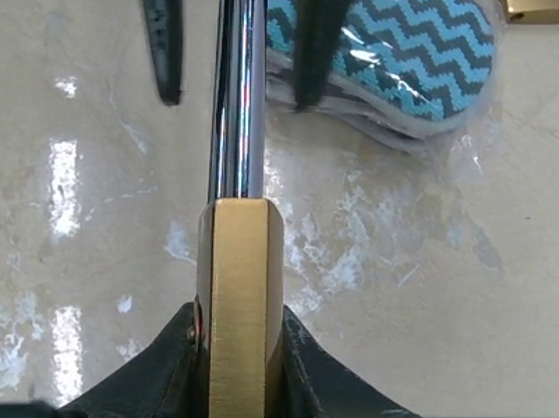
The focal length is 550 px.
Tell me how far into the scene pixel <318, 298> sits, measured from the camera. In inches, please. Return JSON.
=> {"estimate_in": 12.8}
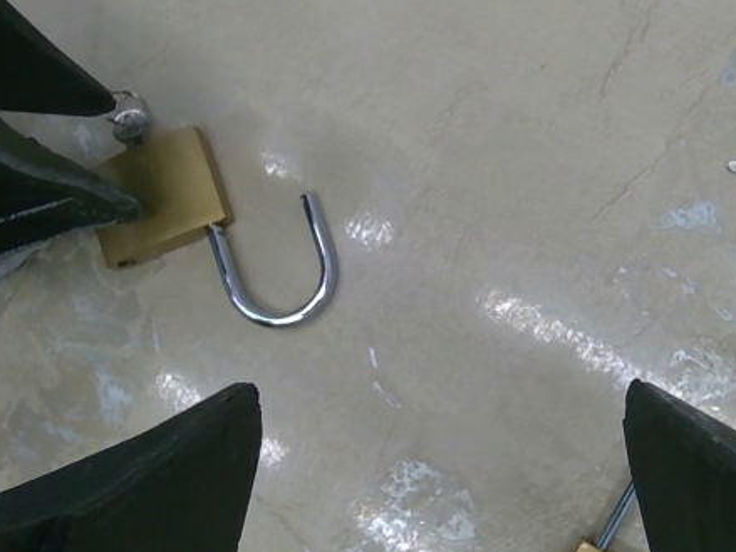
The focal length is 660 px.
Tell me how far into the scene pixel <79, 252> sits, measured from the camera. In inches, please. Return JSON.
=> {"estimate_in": 14.3}
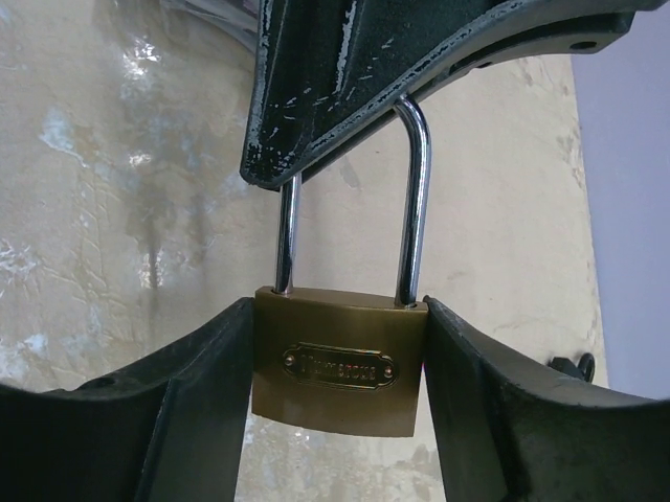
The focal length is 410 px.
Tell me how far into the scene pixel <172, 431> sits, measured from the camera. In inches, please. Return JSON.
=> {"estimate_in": 2.9}
